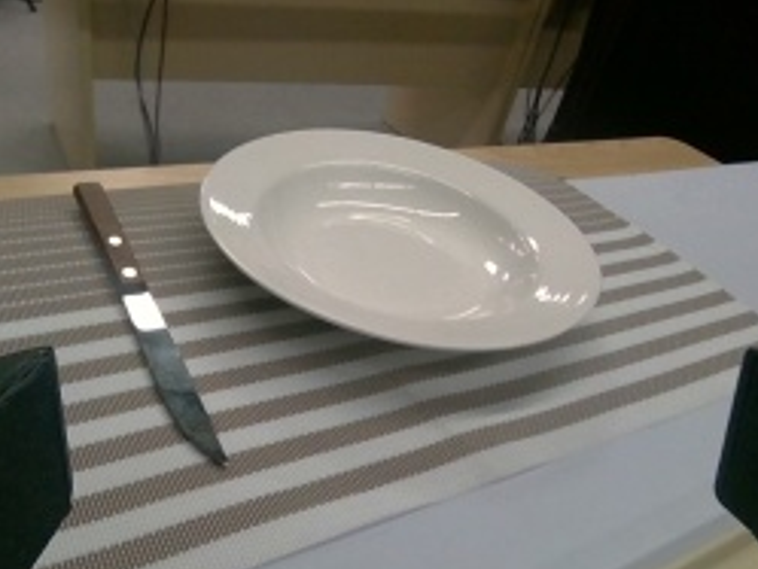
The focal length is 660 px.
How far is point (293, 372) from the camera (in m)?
0.298
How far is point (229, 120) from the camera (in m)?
2.020
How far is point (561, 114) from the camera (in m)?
1.588
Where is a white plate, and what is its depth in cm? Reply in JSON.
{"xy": [391, 235], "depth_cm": 39.1}
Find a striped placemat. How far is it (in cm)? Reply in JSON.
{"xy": [369, 427], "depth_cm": 28.1}
